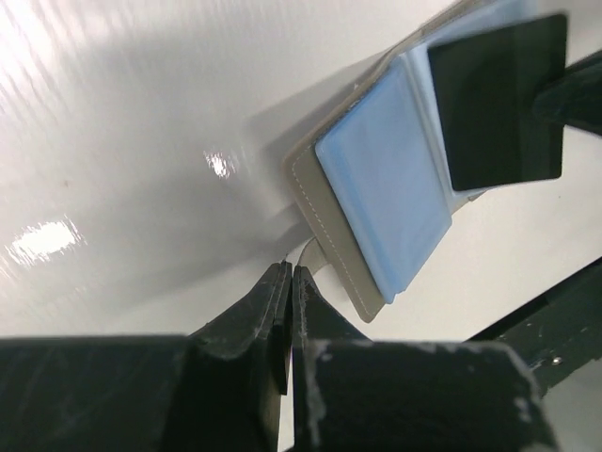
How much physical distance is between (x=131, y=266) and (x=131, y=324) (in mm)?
29

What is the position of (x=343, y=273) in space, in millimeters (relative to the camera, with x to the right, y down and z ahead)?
(18, 19, 162)

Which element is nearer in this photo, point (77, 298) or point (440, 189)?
point (77, 298)

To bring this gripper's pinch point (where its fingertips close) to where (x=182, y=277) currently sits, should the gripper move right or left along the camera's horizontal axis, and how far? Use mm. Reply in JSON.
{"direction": "left", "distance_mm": 50}

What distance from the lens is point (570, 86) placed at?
0.15m

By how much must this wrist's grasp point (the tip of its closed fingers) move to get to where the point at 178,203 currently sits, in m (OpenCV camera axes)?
(-0.048, -0.027, 0.003)

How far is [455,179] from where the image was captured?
0.656 feet

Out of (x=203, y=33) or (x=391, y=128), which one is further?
(x=391, y=128)

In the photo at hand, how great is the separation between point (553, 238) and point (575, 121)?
15.6cm

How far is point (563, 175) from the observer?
25.3 cm

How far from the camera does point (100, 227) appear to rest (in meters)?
0.14

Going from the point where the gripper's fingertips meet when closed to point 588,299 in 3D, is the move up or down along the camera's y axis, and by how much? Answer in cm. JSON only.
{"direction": "down", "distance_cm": 5.0}

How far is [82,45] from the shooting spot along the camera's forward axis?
11.9 cm

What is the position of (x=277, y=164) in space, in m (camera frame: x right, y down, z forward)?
(-0.011, -0.029, 0.164)

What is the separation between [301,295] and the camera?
10.6 cm

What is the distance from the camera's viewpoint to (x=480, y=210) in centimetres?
23.2

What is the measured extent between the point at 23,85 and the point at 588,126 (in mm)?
213

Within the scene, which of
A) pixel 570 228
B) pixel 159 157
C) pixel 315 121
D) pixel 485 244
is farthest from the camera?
pixel 570 228

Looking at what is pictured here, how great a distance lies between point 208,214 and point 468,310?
207mm

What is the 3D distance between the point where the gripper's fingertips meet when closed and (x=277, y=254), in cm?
3.4

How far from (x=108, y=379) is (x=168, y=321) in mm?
150

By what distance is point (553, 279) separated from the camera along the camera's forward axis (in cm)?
30.4

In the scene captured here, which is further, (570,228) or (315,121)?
(570,228)

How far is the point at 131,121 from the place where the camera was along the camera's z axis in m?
0.13

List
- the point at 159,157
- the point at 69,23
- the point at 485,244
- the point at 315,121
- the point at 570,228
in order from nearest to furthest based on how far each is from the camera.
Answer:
the point at 69,23, the point at 159,157, the point at 315,121, the point at 485,244, the point at 570,228

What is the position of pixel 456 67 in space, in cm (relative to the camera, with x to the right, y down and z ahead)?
(7.0, -7.5, 16.7)

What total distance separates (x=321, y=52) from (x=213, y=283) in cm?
11.3
